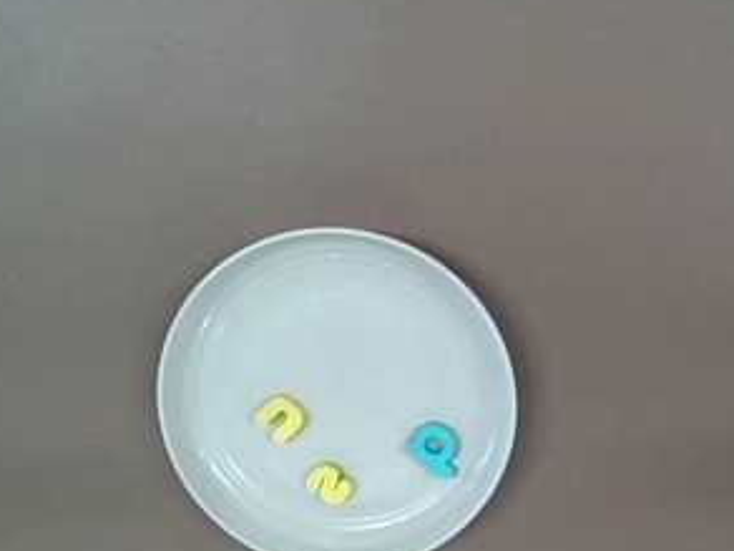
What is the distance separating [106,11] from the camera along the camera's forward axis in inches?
21.83

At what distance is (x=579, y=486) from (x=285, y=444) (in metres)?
0.17

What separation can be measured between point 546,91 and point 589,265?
0.320 feet

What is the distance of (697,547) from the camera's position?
0.55 metres

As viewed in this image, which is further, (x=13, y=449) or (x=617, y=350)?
(x=13, y=449)

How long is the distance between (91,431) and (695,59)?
0.40 meters

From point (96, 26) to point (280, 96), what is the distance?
0.10m

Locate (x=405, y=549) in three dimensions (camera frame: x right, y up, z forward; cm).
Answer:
(2.3, -15.9, 56.0)

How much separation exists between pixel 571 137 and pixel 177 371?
0.25 meters

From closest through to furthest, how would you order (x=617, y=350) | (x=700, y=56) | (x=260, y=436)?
1. (x=700, y=56)
2. (x=617, y=350)
3. (x=260, y=436)

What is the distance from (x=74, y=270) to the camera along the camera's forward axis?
1.915ft

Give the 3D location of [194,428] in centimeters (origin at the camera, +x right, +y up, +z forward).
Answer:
(-9.6, -8.8, 57.4)

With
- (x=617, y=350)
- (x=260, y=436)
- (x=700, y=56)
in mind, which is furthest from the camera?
(x=260, y=436)

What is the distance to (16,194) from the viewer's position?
0.58 meters

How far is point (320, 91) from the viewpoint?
54.2cm

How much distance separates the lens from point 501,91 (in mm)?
526

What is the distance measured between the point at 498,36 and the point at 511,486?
255mm

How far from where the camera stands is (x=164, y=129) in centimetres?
56.0

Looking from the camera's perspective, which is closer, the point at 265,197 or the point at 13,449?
the point at 265,197

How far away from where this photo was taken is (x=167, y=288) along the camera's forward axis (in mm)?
576

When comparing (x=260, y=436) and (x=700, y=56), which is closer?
(x=700, y=56)

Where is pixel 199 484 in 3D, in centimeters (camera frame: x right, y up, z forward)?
(-9.3, -12.0, 57.3)

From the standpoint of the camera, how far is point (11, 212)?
0.58 meters
